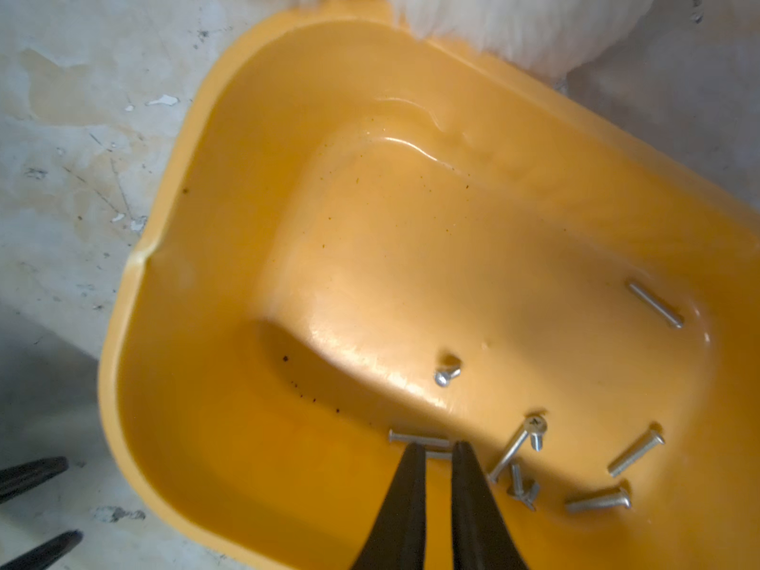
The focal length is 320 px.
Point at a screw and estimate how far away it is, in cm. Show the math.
Pixel: (650, 440)
Endpoints: (608, 470), (660, 434)
Span in the image = √((660 − 608)² + (470 − 434)²) = 63 px
True span ≈ 3.1 cm
Depth = focal length × true span ÷ span in the image = 320 × 3.1 ÷ 63 = 15.7 cm
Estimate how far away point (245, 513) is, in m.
0.12
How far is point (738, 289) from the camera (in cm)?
13.3
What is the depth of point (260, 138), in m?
0.10
